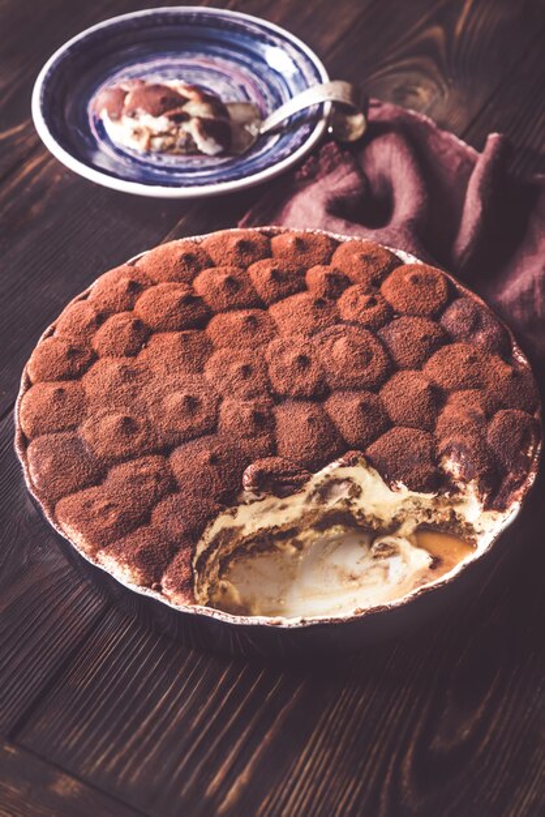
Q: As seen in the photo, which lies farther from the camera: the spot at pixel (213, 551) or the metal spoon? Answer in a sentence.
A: In terms of distance to the camera, between the spot at pixel (213, 551) and the metal spoon the larger belongs to the metal spoon.
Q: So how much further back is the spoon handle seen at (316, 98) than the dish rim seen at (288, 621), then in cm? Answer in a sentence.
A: Seen from the camera, the spoon handle seen at (316, 98) lies further off than the dish rim seen at (288, 621) by about 24.3 centimeters.
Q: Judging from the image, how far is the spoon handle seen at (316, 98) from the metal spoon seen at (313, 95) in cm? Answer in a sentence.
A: The spoon handle seen at (316, 98) and the metal spoon seen at (313, 95) sit about 0.3 centimeters from each other.
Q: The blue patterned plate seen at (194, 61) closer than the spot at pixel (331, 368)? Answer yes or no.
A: No
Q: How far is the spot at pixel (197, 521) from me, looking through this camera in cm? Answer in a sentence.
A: Measured from the camera, the spot at pixel (197, 521) is 85.3 centimeters away.
